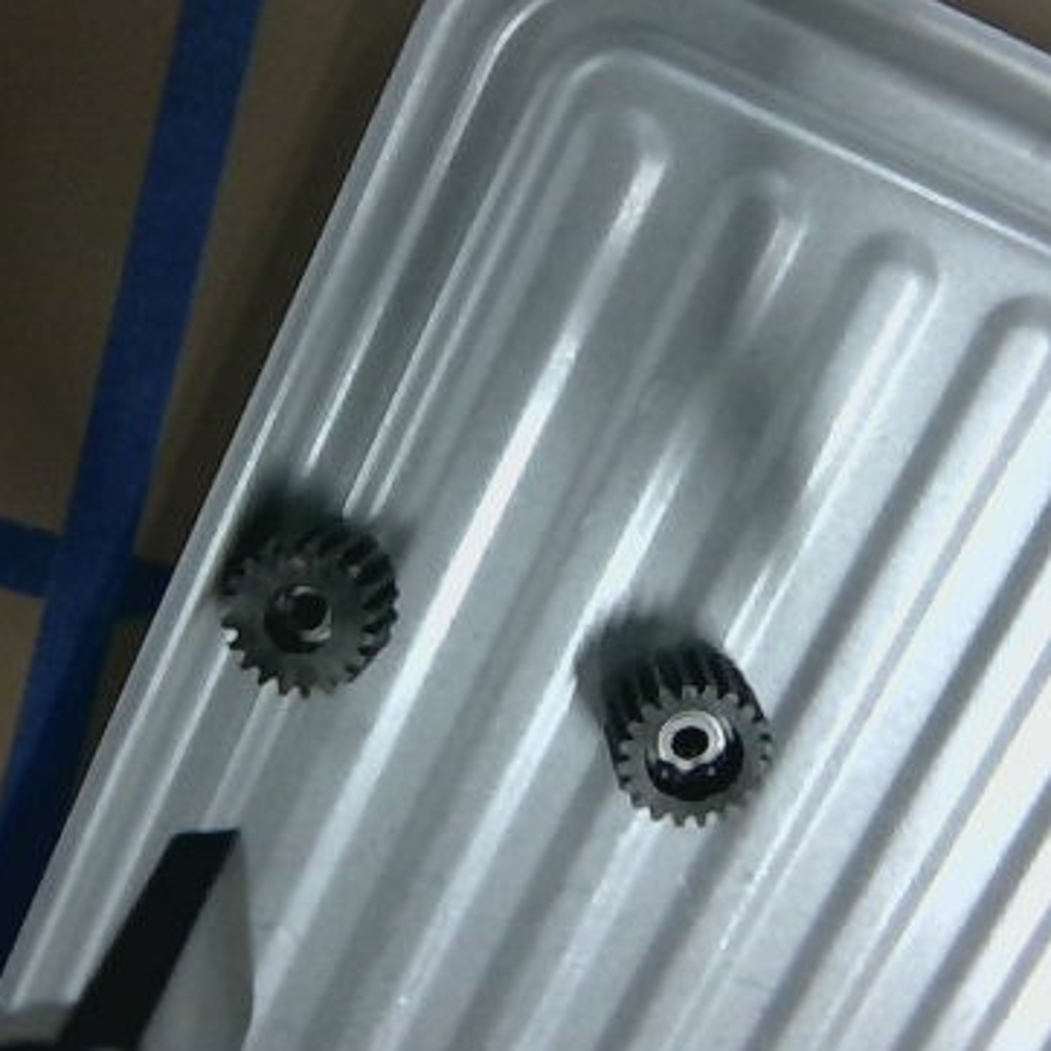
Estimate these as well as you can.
- I'd like to know the width of the toothed gear seen at (x=306, y=616).
A: 2.2 centimeters
B: 1.2 centimeters
C: 3.9 centimeters
D: 0.7 centimeters
- A
- Looking at this photo, what's the depth of the toothed gear seen at (x=306, y=616)?
A: 17.7 centimeters
B: 12.5 centimeters
- A
